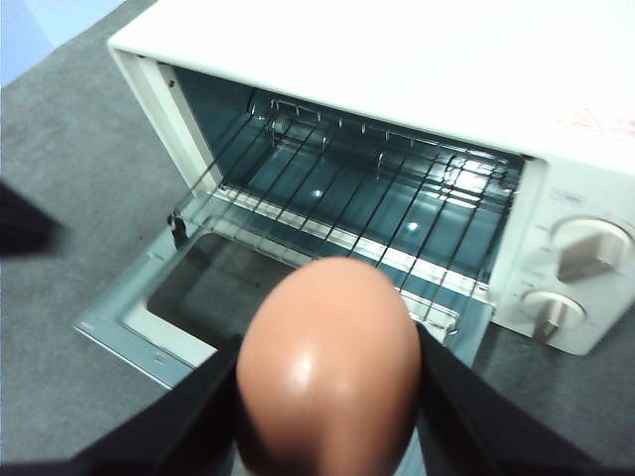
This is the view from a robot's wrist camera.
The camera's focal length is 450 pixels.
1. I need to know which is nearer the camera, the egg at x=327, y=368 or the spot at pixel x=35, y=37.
The egg at x=327, y=368
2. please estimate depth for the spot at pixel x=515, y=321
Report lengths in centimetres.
32.4 cm
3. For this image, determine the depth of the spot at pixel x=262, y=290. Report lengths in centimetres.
41.2 cm
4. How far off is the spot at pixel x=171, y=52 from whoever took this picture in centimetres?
28.8 cm
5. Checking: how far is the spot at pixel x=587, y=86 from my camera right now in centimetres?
22.0 cm
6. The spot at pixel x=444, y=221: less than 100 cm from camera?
Yes
